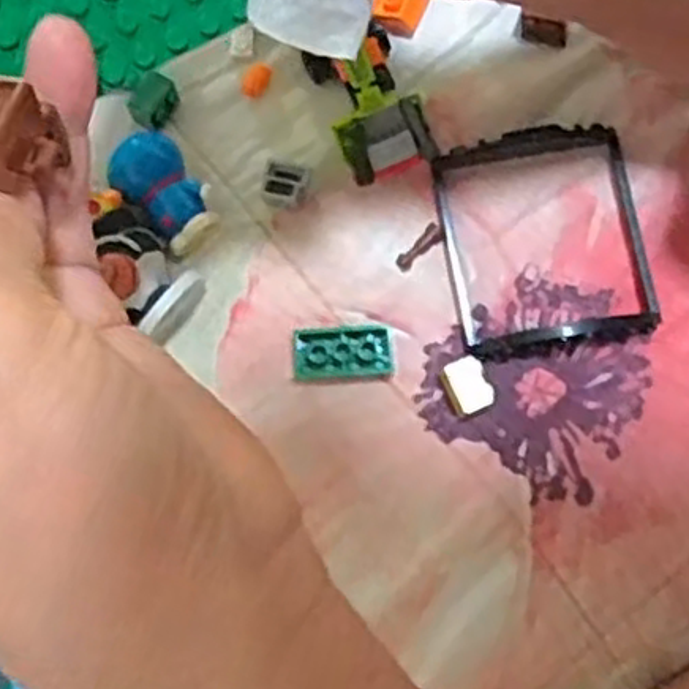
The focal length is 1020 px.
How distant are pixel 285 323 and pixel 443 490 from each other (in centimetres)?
7.4

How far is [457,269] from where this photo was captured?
341 mm

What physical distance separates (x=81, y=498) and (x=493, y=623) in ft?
0.665

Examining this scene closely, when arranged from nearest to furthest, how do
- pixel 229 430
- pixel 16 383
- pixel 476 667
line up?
pixel 16 383 < pixel 229 430 < pixel 476 667

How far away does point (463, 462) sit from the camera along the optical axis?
335 millimetres

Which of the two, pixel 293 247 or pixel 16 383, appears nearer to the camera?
pixel 16 383

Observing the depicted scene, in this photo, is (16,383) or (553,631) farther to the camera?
(553,631)

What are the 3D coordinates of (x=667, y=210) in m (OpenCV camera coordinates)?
(0.110, -0.046, 0.344)

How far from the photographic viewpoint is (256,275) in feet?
1.125

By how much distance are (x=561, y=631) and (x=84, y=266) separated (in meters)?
0.198

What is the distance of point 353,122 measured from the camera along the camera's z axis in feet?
1.076

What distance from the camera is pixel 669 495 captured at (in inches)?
13.14

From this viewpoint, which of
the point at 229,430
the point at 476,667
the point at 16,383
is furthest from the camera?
the point at 476,667

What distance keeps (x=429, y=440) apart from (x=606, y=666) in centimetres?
8.7

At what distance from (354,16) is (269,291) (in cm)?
14.1

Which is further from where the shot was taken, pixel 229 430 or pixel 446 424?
pixel 446 424

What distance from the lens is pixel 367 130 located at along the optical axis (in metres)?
0.328

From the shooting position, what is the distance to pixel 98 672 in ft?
0.503

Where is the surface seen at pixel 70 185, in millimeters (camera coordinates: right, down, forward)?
(-56, -32, 204)

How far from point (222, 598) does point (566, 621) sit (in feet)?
0.639

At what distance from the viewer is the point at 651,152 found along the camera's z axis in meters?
0.346

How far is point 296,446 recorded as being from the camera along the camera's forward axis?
1.106ft

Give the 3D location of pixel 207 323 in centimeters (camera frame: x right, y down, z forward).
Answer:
(-4.6, -0.7, 34.4)
